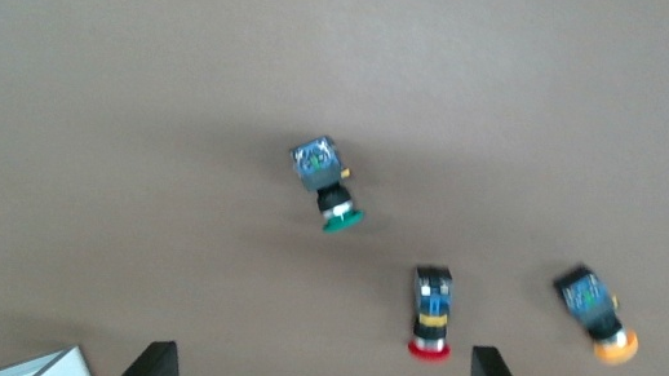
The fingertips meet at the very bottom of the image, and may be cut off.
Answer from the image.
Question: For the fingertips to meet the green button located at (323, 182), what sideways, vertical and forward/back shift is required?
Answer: Estimate: 1.9 cm to the left, 2.5 cm up and 26.0 cm forward.

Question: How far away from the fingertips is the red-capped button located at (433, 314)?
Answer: approx 28.1 cm

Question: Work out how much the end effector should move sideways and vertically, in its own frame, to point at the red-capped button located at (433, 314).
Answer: The sideways and vertical offset from the gripper's axis to the red-capped button located at (433, 314) is 7.4 cm to the right and 8.9 cm down.

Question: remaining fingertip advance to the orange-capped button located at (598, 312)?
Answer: About 25.7 cm.

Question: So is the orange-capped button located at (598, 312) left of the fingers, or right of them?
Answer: It's right for the orange-capped button located at (598, 312).

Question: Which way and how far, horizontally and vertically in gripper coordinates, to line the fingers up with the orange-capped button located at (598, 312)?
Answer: The sideways and vertical offset from the gripper's axis to the orange-capped button located at (598, 312) is 21.8 cm to the right and 8.8 cm down.

